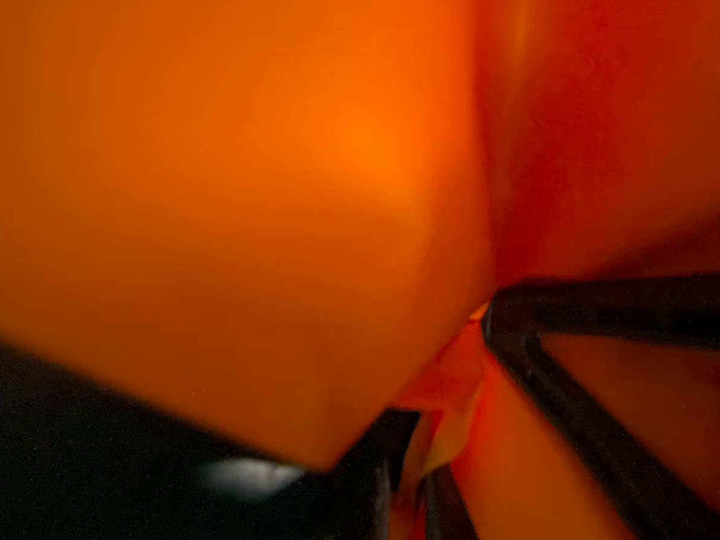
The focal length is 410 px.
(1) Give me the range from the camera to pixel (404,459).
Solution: Around 10 centimeters.
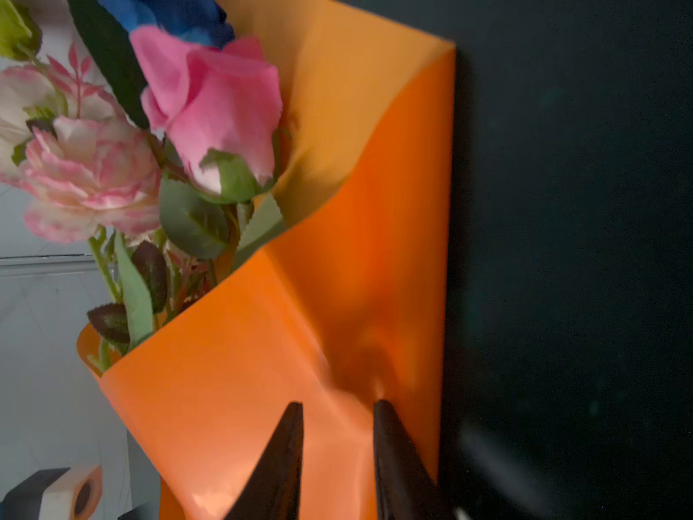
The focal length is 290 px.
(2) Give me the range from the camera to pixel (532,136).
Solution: Around 7 centimeters.
